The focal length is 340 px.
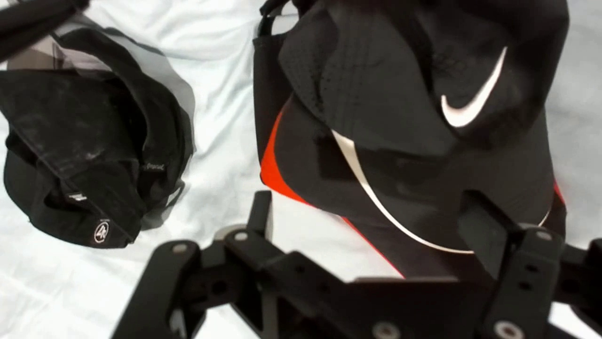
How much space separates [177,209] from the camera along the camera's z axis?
0.359m

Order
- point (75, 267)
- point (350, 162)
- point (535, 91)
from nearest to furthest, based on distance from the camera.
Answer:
point (535, 91)
point (350, 162)
point (75, 267)

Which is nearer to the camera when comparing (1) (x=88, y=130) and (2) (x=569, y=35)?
(2) (x=569, y=35)

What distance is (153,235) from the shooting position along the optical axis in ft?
1.248

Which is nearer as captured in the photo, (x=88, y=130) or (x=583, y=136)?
(x=583, y=136)

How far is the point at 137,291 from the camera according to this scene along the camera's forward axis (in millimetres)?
90

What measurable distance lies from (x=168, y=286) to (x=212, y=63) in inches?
10.18

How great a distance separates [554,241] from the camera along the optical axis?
11.4cm

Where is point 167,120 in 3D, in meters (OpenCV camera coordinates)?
(-0.116, -0.043, 0.295)

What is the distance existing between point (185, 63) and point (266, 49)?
0.344 ft

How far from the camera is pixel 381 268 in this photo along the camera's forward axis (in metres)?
0.287

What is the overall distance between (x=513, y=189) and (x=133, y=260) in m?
0.387

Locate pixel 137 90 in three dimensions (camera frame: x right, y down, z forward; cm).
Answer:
(-13.1, -6.4, 27.4)

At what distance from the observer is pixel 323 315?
0.076 m

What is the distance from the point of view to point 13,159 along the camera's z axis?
0.411 meters

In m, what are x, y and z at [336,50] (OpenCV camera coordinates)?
(0.016, -0.059, 0.168)

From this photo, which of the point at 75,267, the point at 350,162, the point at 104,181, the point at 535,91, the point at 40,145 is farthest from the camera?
the point at 75,267

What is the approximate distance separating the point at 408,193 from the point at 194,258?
141mm

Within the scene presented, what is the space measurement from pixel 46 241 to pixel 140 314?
1.575ft

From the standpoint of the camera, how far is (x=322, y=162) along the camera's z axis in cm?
22.4

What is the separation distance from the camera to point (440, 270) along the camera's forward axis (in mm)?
247

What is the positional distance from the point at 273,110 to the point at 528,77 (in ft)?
0.519
